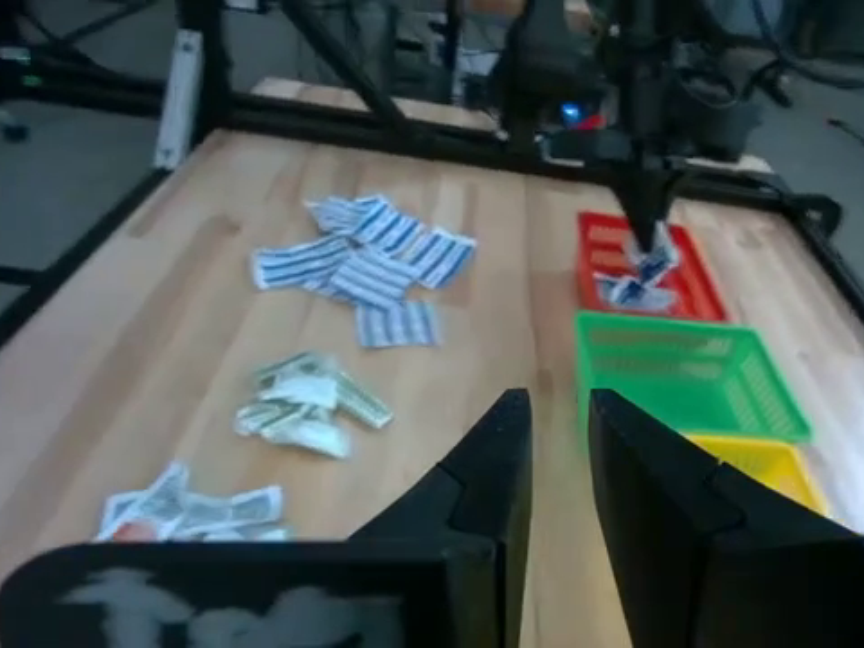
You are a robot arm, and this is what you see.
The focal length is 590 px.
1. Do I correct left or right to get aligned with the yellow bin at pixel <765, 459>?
Right.
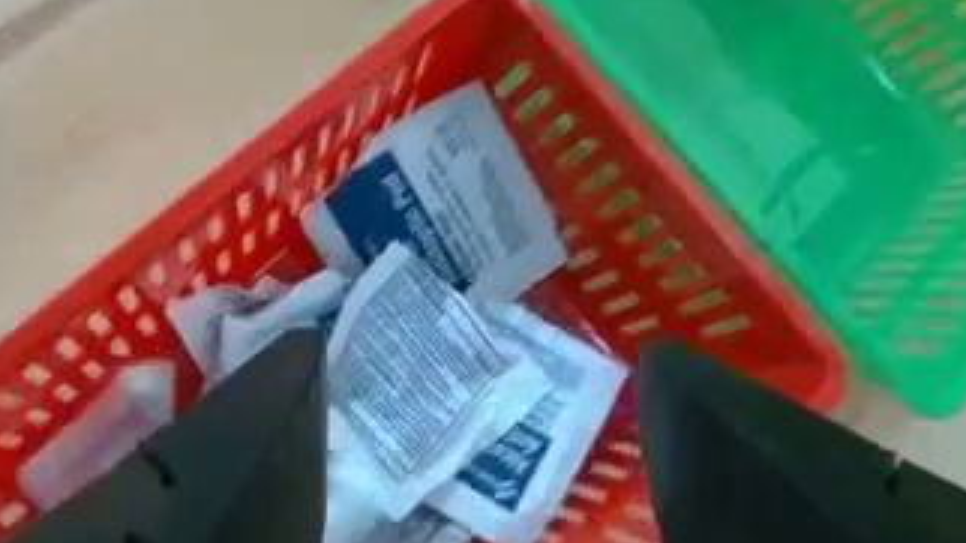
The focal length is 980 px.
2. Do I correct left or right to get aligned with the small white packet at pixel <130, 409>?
Left.
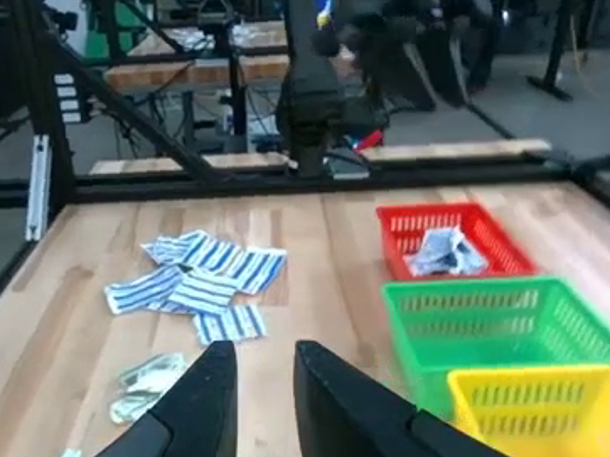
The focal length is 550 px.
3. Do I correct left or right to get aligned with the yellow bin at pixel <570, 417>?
Right.
